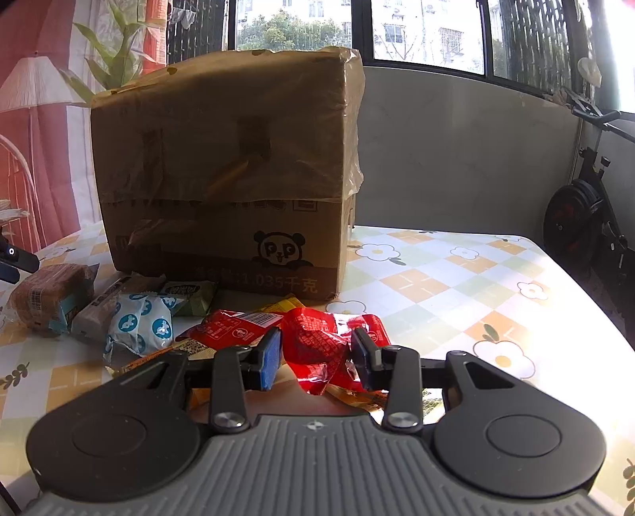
> What's the camera's distance to the blue-and-white pouch at x=139, y=326? Use mm.
191
> What's the z-distance of the big cardboard box at x=226, y=175 from the camera? Use mm.
234
> How far are point x=176, y=129 and the big cardboard box at x=226, y=175 from each other? Use mm.
71
> What distance separates the blue-and-white pouch at x=139, y=326 from the counter at x=457, y=278? Use mm.
318
> How much distance separates the camera from point x=523, y=258? Use mm.
355
> Is the counter at x=457, y=278 in front of the red crinkled packet at x=318, y=345, as seen from the camera? Reply YES or NO.
NO.
> How far back is point x=551, y=182 relative to point x=176, y=129, as seen by the camera? Use mm.
1064
